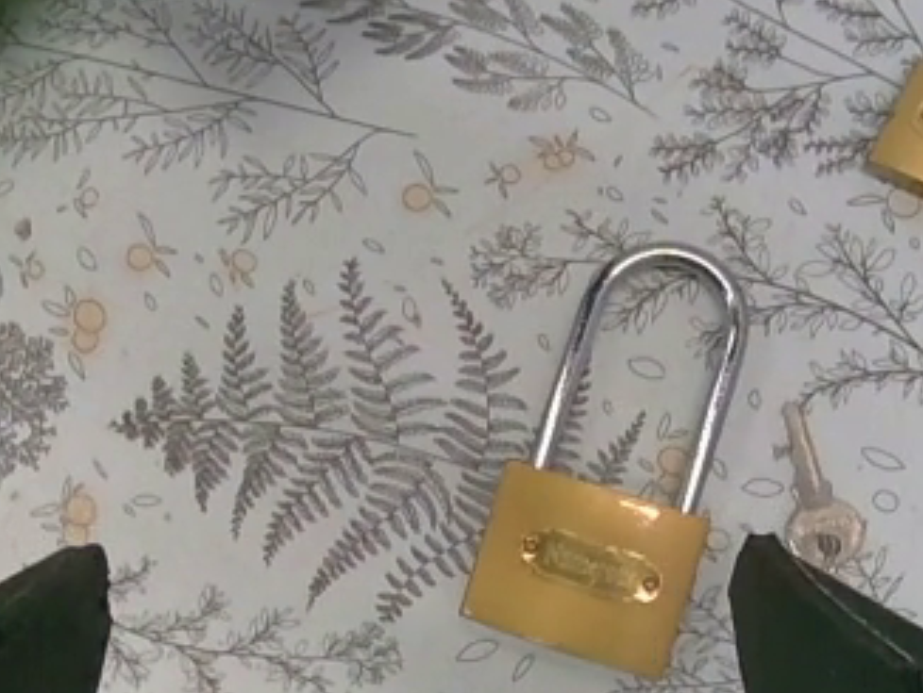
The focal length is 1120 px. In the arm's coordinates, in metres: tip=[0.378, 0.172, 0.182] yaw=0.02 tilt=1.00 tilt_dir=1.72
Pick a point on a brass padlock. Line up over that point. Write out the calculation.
Brass padlock: pixel (598, 558)
Going straight down, the gripper lands at: (538, 564)
Offset right in the picture ≈ 0.015 m
Offset up in the picture ≈ 0.002 m
Picture right, in the arm's axes = (cos(yaw), sin(yaw)) = (cos(0.02), sin(0.02)) = (1.000, 0.020)
Picture up, in the arm's axes = (-sin(yaw), cos(yaw)) = (-0.020, 1.000)
Move = offset right · picture right + offset up · picture up = 0.015 · (1.000, 0.020) + 0.002 · (-0.020, 1.000) = (0.015, 0.002) m
Goal = tip + move = (0.378, 0.172) + (0.015, 0.002) = (0.393, 0.174) m
Distance to move = √(0.015² + 0.002²) = 0.015 m
Lined up already (within 0.02 m)? 0.015 < 0.02, so yes
